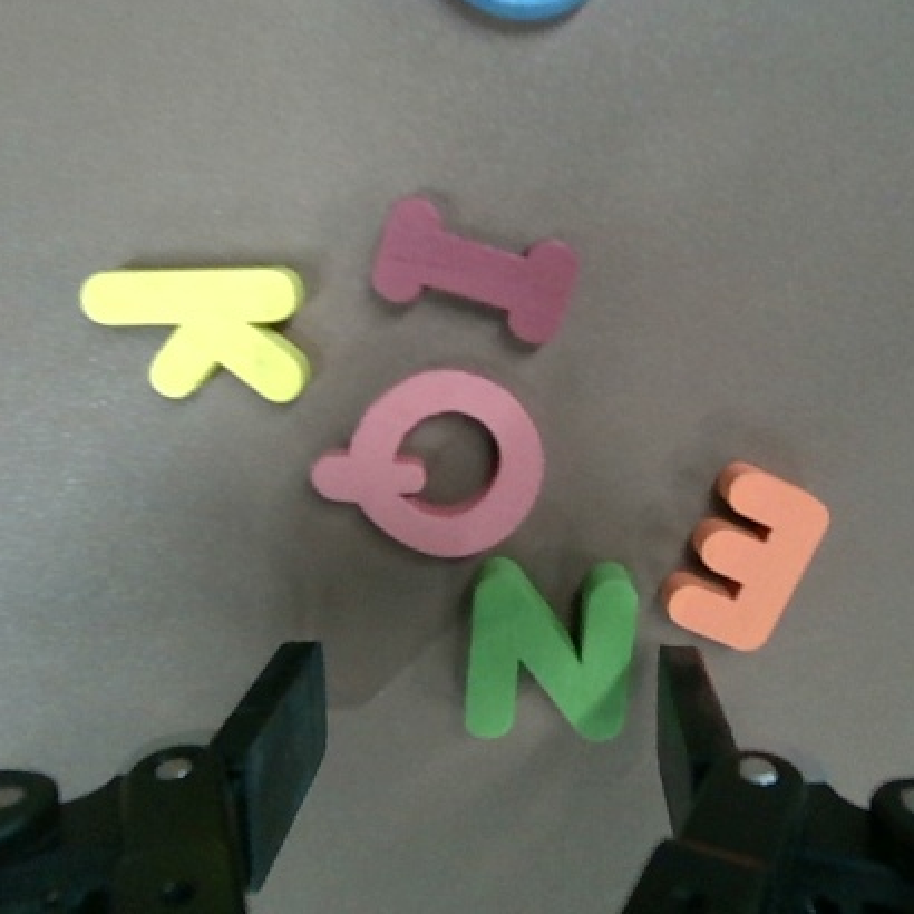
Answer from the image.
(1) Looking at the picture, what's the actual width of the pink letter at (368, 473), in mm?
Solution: 33 mm.
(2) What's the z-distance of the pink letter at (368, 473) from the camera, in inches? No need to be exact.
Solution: 6 in.
